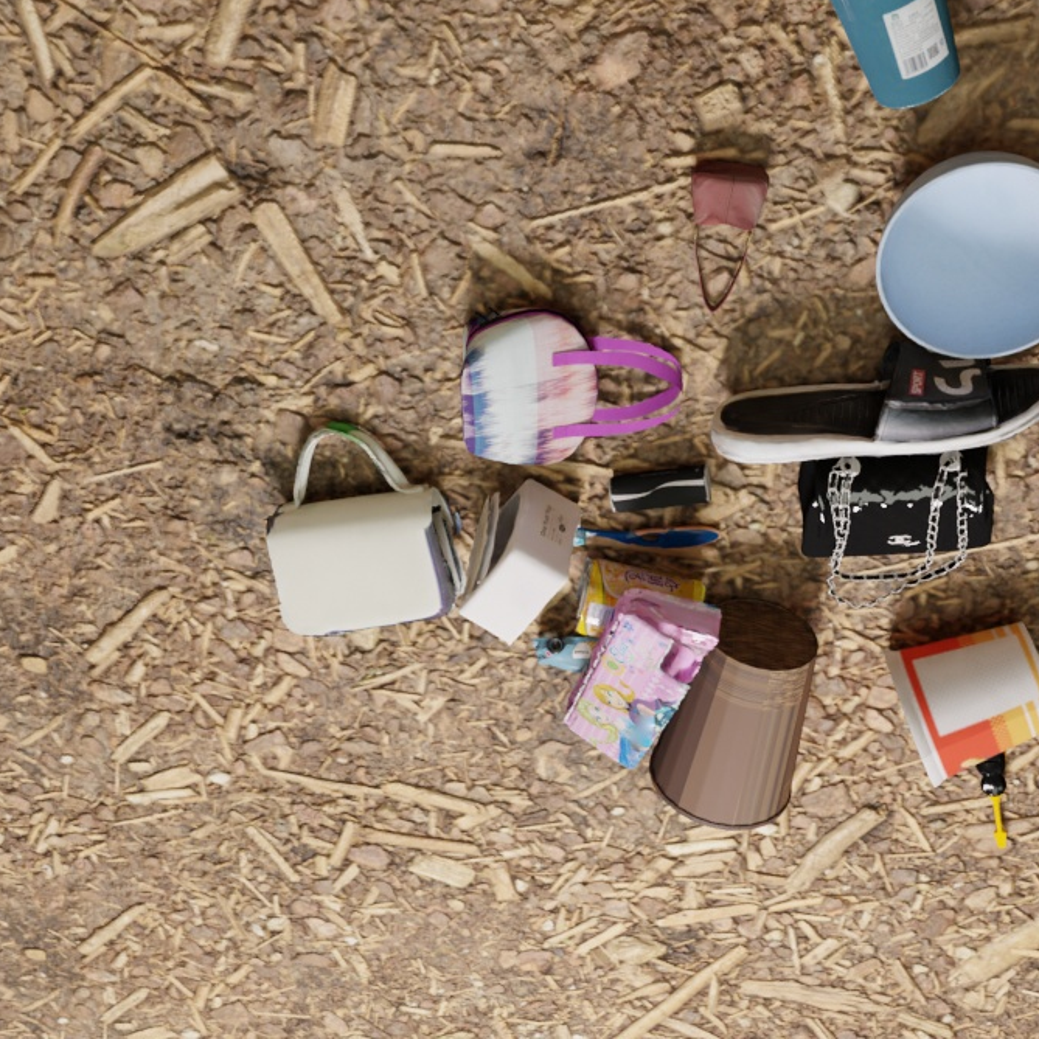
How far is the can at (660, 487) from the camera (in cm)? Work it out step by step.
Edges: (609, 493), (709, 482)
Real span ≈ 8.2 cm
Span in pixels = sqrt((709 - 609)^2 + (493 - 482)^2) = 101 px
Focal length ≈ 1430 px
Depth = focal length * real span / span in pixels = 1430 * 8.2 / 101 = 116.1 cm
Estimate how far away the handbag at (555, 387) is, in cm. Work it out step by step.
Edges: (460, 387), (684, 387)
Real span ≈ 17.2 cm
Span in pixels = 684 - 460 = 224 px
Depth = focal length * real span / span in pixels = 1430 * 17.2 / 224 = 109.8 cm
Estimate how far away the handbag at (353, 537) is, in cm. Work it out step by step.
Edges: (337, 421), (337, 633)
Real span ≈ 17.7 cm
Span in pixels = 633 - 421 = 212 px
Depth = focal length * real span / span in pixels = 1430 * 17.7 / 212 = 119.4 cm
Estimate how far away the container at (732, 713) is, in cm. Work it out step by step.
Edges: (755, 599), (714, 826)
Real span ≈ 20.3 cm
Span in pixels = sqrt((755 - 714)^2 + (826 - 599)^2) = 231 px
Depth = focal length * real span / span in pixels = 1430 * 20.3 / 231 = 125.7 cm
